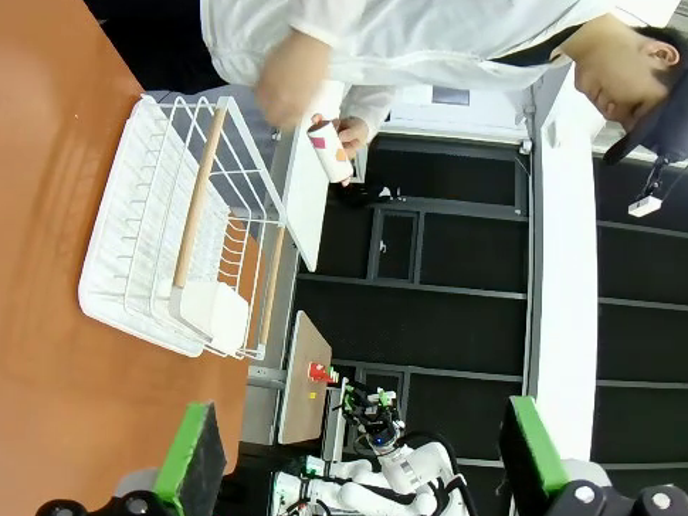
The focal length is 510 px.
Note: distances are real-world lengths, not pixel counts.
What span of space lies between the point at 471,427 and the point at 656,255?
179.5cm

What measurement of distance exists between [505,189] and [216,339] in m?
3.256

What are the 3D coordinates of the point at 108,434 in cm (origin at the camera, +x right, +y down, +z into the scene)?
(-32.8, 24.3, 63.4)

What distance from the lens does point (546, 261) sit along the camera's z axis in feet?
10.344

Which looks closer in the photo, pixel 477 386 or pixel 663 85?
pixel 663 85

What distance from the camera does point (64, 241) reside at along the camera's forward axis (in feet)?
1.748

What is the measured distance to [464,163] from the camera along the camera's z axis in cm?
366.4

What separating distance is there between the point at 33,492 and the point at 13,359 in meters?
0.158

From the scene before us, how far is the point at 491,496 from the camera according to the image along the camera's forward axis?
2.896 metres

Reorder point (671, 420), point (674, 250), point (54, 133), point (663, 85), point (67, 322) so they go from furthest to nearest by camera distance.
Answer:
1. point (674, 250)
2. point (671, 420)
3. point (663, 85)
4. point (67, 322)
5. point (54, 133)

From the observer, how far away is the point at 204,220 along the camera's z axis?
94.9cm

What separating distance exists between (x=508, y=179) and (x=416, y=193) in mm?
692

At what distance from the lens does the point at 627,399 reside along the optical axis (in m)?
2.922

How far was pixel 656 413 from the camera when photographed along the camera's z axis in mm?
2863

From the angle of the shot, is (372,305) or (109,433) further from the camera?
(372,305)

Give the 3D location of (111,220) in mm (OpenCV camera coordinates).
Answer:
(-306, -50, 629)

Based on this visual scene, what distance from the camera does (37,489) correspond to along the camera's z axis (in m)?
0.469

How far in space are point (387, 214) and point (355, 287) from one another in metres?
0.568

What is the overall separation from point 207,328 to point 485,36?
0.588m

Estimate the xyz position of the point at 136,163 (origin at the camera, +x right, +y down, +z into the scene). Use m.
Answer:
(-0.296, -0.135, 0.687)

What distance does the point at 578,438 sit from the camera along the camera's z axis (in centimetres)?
278.3

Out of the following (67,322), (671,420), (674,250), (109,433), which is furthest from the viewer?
(674,250)

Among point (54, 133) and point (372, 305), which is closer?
point (54, 133)
